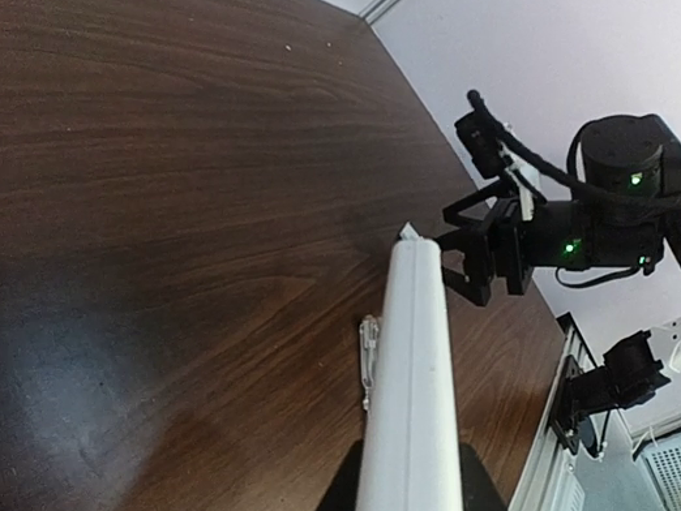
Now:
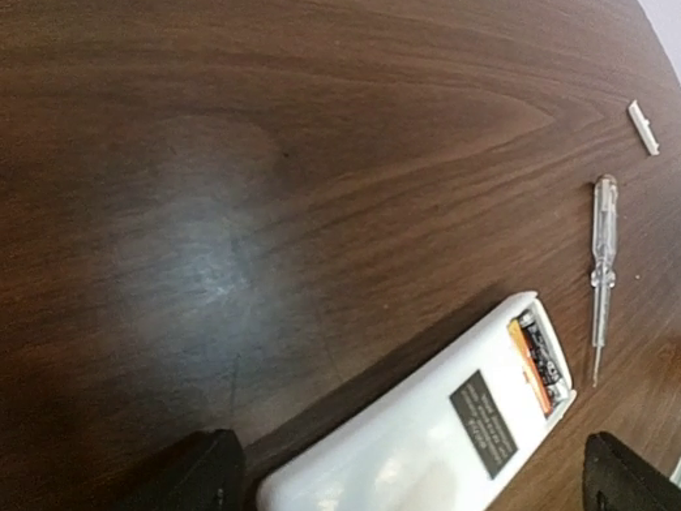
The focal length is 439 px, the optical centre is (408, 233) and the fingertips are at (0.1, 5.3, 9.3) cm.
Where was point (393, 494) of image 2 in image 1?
out of view
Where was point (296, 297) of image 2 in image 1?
[130, 478]
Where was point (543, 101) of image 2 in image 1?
[303, 267]
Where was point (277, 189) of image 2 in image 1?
[100, 409]
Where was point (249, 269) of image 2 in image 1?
[95, 465]
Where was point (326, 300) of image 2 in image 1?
[149, 476]
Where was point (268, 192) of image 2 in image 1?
[95, 412]
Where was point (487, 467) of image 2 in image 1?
out of view
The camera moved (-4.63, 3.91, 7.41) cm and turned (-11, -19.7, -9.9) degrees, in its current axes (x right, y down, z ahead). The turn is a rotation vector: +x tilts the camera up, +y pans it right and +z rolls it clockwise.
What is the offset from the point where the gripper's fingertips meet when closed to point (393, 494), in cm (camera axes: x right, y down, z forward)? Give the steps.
In image 1: out of view, so can't triangulate
Depth by eye ≈ 10.8 cm
Right of the camera ≈ -0.4 cm
Down from the camera ≈ 7.3 cm
From the fingertips = (right, down, depth) − fingertips = (-0.4, 7.3, 10.8) − (0.1, 5.3, 9.3) = (-0.5, 2.0, 1.5) cm
Between the fingers? no
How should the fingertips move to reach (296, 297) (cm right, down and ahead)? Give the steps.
In image 1: (130, 478)
Lens distortion: too large to triangulate
Depth by eye ≈ 12.7 cm
Right of the camera = (x − centre x) × depth ÷ focal length = (296 − 408) × 12.7 ÷ 439 = -3.2 cm
Down from the camera = (y − centre y) × depth ÷ focal length = (297 − 233) × 12.7 ÷ 439 = 1.9 cm
From the fingertips = (right, down, depth) − fingertips = (-3.2, 1.9, 12.7) − (0.1, 5.3, 9.3) = (-3.3, -3.4, 3.4) cm
Between the fingers? no
